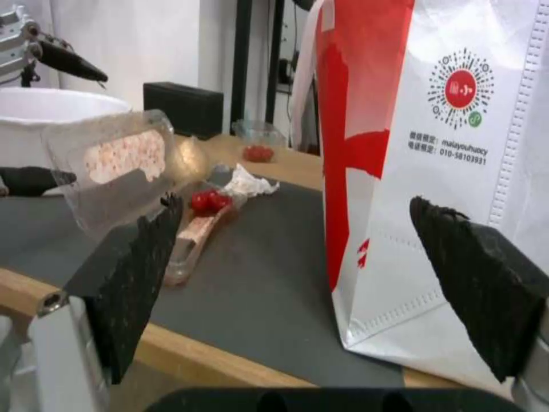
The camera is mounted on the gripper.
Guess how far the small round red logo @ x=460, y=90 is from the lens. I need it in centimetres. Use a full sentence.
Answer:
The small round red logo @ x=460, y=90 has a depth from the camera of 21.7 cm.
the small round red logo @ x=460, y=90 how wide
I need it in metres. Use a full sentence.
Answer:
In reality, the small round red logo @ x=460, y=90 is 0.023 m wide.
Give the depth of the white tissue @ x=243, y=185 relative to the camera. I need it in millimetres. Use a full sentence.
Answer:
Along the camera's viewing axis, the white tissue @ x=243, y=185 is 532 mm out.
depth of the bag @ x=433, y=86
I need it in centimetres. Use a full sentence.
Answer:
Looking through the camera, the bag @ x=433, y=86 is about 22.1 cm away.
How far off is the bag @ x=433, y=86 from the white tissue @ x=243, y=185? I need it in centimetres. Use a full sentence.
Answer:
The Euclidean distance from the white tissue @ x=243, y=185 to the bag @ x=433, y=86 measures 36.5 cm.
